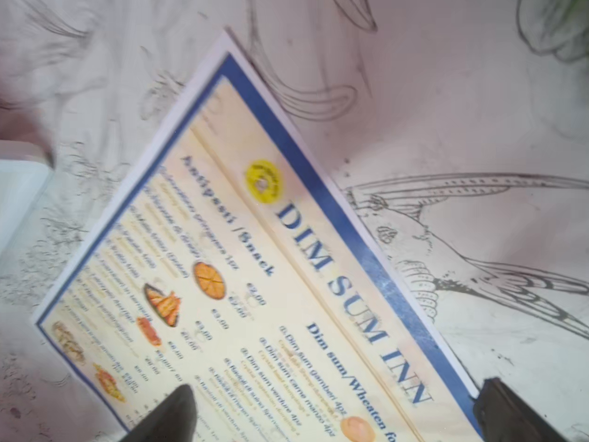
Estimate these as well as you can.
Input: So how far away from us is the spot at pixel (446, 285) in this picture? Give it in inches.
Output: roughly 4.6 in
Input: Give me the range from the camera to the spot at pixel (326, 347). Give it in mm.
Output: roughly 157 mm
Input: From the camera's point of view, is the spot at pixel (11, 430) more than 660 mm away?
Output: no
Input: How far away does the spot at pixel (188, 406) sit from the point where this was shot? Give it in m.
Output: roughly 0.097 m
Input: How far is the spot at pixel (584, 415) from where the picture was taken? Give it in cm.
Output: roughly 10.8 cm
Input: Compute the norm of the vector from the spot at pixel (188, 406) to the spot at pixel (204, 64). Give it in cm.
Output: roughly 11.7 cm
